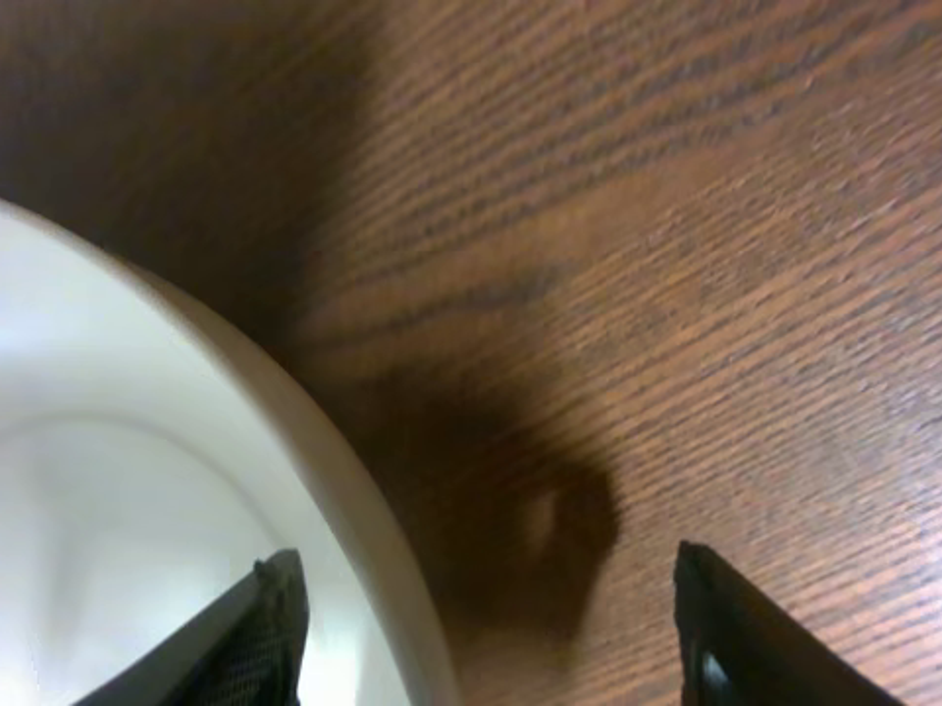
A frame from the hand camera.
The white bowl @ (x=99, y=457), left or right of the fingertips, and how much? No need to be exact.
Left: 8cm.
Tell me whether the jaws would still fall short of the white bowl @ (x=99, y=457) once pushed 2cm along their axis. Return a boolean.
True
